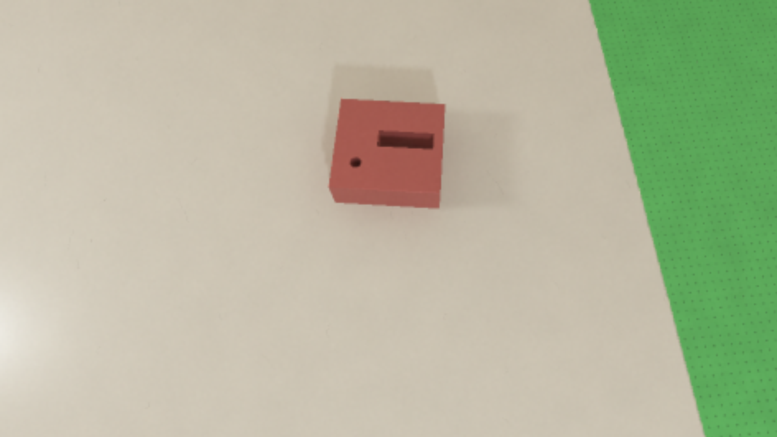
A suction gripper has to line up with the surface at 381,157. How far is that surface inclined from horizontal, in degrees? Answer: 0°
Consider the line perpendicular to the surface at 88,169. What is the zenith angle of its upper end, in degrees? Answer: 0°
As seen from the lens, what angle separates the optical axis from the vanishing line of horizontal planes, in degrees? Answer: 71°
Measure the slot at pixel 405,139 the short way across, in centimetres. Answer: 1.3 cm
